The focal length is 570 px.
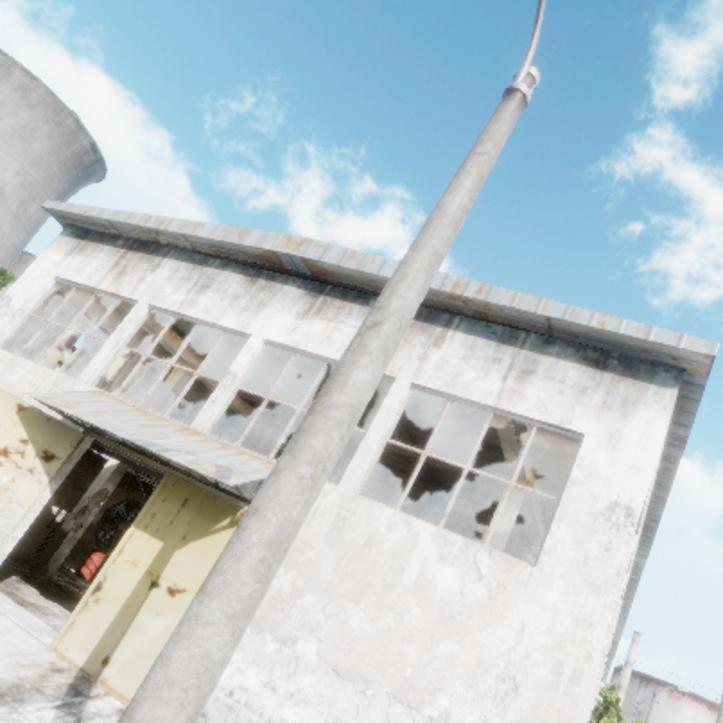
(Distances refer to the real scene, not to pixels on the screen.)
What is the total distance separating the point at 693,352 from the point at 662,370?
0.73 meters

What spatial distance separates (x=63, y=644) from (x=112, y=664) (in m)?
1.25

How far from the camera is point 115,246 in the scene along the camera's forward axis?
60.0ft

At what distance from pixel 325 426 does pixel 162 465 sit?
977 centimetres

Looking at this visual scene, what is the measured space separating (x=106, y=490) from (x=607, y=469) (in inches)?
625

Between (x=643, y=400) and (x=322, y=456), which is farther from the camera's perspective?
(x=643, y=400)

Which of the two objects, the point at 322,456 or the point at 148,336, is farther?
the point at 148,336

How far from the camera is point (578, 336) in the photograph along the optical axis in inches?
437

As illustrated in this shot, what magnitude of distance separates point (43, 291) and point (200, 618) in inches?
674

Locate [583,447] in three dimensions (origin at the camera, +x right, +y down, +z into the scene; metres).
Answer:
(4.10, 1.59, 10.02)

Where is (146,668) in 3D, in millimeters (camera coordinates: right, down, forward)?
(-3825, 5581, 10570)

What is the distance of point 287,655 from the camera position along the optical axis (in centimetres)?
981

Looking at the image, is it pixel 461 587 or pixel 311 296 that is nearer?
pixel 461 587

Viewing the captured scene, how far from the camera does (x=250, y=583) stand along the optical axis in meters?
3.89

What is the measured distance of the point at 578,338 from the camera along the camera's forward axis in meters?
11.2

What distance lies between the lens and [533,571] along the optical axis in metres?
9.15

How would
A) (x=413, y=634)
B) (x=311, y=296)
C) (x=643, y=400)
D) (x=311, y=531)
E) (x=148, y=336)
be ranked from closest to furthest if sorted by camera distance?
1. (x=413, y=634)
2. (x=643, y=400)
3. (x=311, y=531)
4. (x=311, y=296)
5. (x=148, y=336)

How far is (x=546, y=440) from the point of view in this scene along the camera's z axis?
16.0 metres

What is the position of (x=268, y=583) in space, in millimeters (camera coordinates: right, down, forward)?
(-628, 1562, 4010)

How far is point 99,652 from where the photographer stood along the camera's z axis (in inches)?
436

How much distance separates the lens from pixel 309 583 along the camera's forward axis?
10.4 m

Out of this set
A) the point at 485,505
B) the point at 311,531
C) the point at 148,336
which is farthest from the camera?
the point at 485,505

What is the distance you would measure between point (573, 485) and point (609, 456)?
84 centimetres
